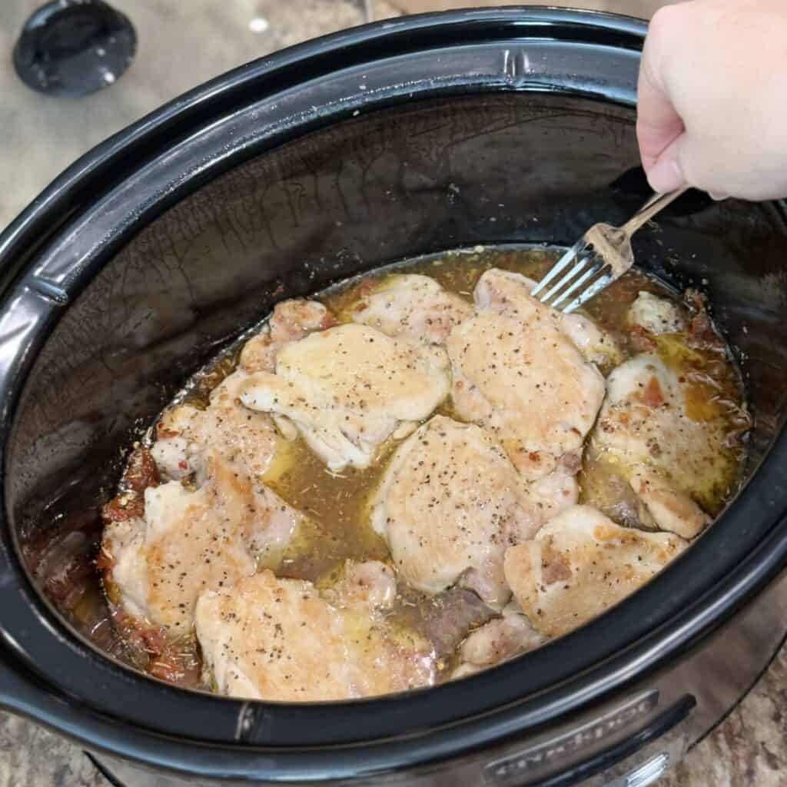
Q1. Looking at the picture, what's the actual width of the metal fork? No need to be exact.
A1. 2 cm

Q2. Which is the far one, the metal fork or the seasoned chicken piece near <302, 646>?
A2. the metal fork

